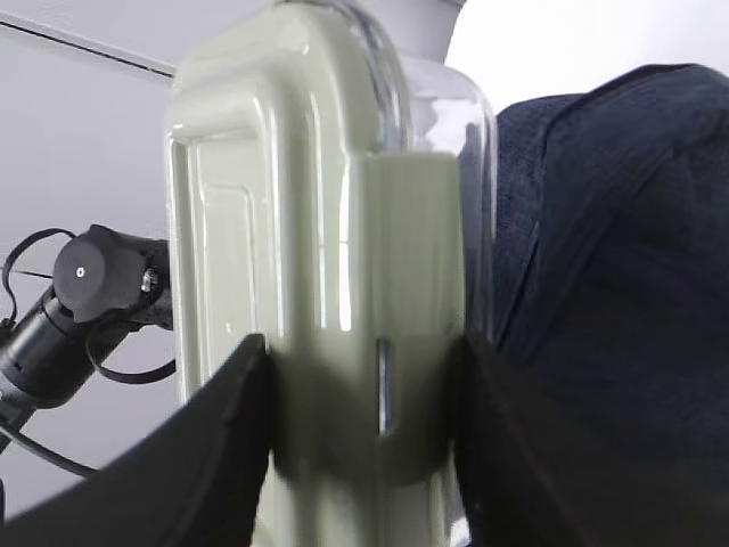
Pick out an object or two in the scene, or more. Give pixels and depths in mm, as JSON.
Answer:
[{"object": "box", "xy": [319, 228], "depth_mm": 93}]

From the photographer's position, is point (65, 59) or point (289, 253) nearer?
point (289, 253)

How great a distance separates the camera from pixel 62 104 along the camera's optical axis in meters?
0.913

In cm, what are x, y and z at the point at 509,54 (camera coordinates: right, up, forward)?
(17.7, 24.6, 69.7)

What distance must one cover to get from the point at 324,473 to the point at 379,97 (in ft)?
0.216

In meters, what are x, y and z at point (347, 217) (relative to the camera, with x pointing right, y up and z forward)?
(-0.003, 0.006, 0.088)

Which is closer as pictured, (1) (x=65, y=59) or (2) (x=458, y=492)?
(2) (x=458, y=492)

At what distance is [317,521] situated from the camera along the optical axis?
103 mm

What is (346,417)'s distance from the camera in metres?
0.095

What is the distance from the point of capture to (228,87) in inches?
4.36

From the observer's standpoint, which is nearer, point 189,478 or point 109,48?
point 189,478

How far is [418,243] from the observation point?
0.091m

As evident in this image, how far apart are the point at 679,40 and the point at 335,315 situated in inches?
18.34

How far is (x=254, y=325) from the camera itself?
115mm

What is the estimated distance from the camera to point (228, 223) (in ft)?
0.396

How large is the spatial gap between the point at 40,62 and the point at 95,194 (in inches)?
8.72

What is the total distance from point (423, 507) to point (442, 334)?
3.2 centimetres

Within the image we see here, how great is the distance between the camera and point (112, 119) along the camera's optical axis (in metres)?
0.931
